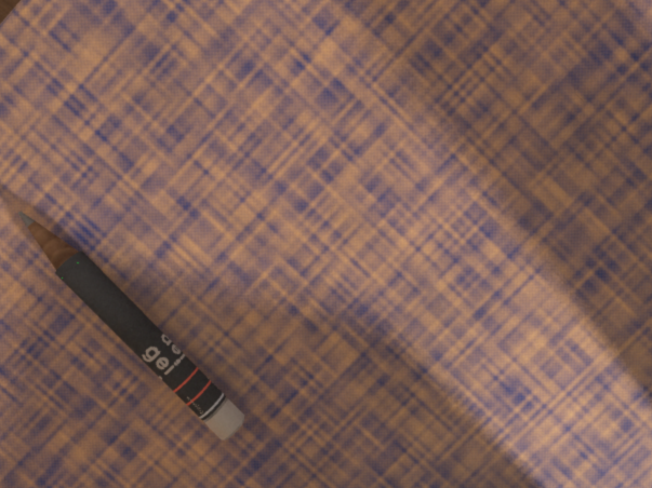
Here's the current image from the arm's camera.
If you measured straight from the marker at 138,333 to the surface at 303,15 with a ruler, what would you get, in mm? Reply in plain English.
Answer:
About 131 millimeters apart.
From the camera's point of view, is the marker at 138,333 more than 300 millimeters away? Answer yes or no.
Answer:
No
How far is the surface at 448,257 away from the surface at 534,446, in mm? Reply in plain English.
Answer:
Around 85 millimeters, point to point.
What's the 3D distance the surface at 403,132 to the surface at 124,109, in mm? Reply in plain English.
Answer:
approx 104 millimeters
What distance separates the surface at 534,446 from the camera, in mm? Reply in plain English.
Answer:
Estimated at 228 millimeters.
